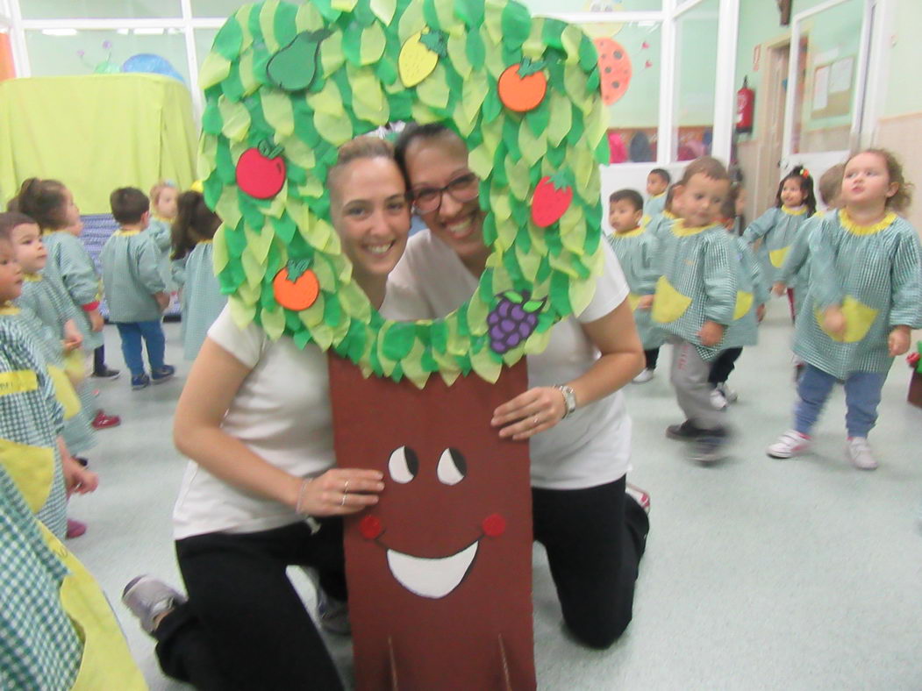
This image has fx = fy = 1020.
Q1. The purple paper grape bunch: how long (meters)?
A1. 0.13 meters

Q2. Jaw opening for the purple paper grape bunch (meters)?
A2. 0.09 meters

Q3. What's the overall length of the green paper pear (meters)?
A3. 0.13 meters

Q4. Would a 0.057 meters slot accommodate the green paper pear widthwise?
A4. No

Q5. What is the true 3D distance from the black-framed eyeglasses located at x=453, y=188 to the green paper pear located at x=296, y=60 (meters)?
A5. 0.38 meters

